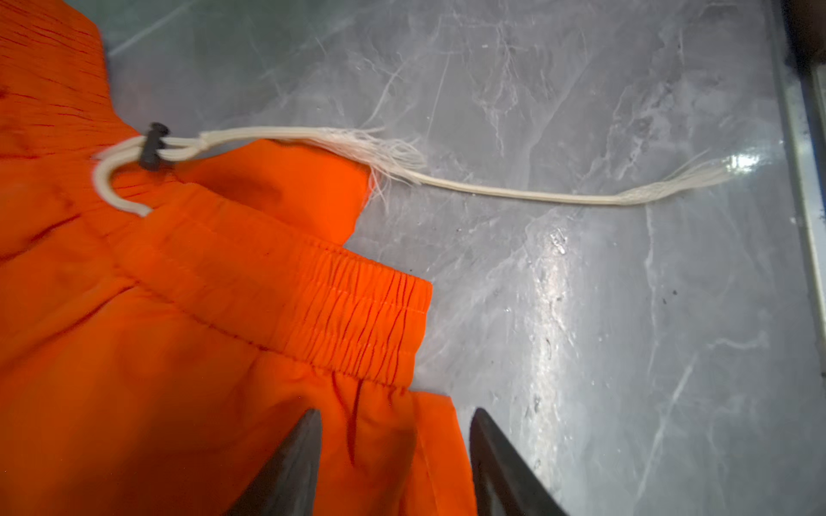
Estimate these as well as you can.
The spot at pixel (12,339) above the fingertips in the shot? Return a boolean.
true
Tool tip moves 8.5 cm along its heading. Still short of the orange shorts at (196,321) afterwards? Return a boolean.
false
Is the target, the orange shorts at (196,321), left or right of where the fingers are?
left
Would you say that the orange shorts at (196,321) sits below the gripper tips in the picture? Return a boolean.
false
